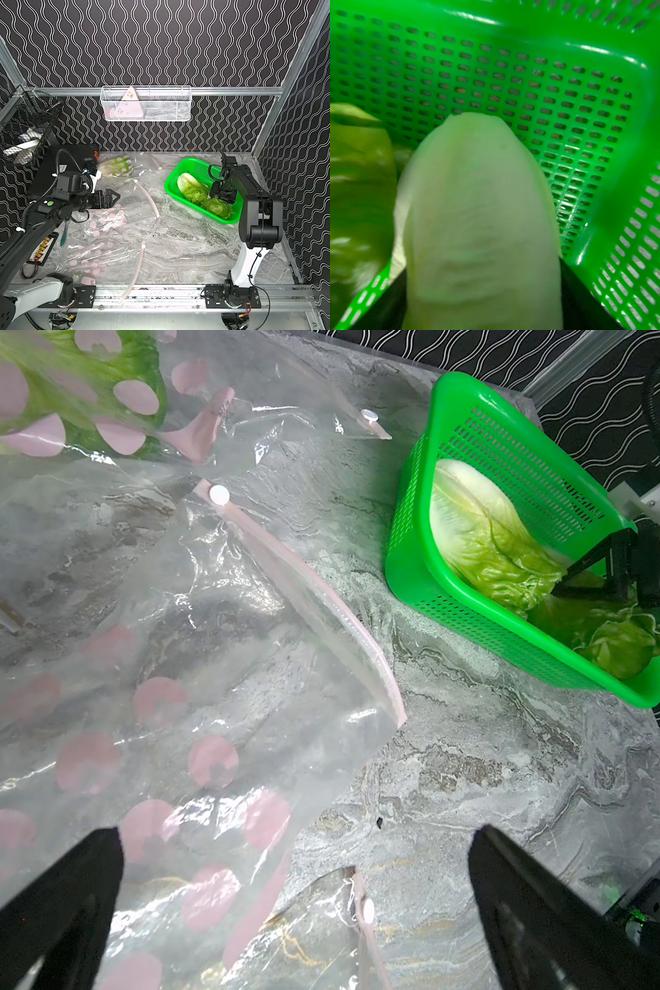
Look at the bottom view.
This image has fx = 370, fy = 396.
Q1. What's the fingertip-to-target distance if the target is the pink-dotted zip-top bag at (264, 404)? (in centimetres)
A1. 24.8 centimetres, roughly.

